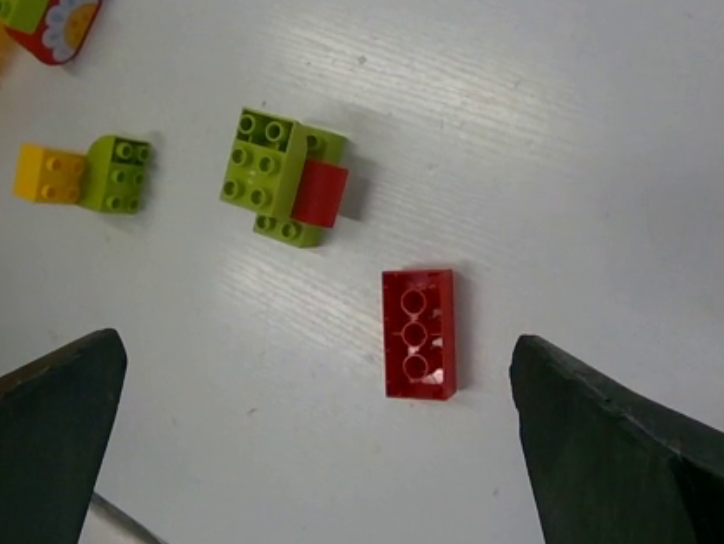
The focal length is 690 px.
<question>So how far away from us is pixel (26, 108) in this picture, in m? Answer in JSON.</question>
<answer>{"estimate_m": 0.463}</answer>
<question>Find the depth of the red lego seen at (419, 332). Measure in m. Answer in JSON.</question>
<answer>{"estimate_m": 0.344}</answer>
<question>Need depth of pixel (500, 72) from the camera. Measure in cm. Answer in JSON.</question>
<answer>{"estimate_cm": 33.7}</answer>
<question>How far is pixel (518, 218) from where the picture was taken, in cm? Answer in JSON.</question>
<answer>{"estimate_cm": 33.7}</answer>
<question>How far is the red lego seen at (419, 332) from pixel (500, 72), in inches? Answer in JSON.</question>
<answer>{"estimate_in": 5.3}</answer>
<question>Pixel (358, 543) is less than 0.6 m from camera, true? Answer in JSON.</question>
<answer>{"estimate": true}</answer>
